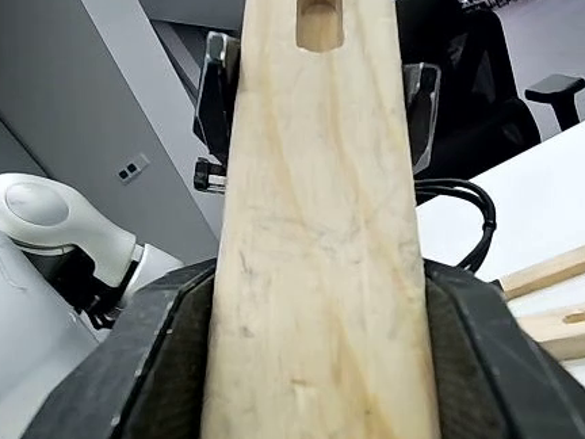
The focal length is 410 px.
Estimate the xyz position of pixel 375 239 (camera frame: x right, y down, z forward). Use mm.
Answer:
(17, 4, 80)

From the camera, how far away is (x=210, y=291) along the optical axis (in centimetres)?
8.3

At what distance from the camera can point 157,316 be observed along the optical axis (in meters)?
0.068

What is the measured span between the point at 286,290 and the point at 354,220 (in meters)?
0.020

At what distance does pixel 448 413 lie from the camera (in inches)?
2.50

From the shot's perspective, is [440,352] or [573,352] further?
[573,352]

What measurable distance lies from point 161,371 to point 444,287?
0.049 m

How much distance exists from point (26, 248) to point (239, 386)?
27.5 centimetres

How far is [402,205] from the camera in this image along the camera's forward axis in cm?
8.3

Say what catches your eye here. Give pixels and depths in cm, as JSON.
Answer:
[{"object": "leg", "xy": [322, 235], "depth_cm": 8.2}]

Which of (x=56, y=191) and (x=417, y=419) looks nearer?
(x=417, y=419)

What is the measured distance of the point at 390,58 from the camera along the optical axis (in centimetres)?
10.0

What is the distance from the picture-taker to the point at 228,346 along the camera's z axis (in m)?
0.074

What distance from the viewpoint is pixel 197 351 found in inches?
2.91

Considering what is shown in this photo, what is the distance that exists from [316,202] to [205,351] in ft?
0.119

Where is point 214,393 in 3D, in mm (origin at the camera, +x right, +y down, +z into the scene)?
(-14, 30, 71)

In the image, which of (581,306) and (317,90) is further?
(581,306)

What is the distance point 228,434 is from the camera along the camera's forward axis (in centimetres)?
6.7
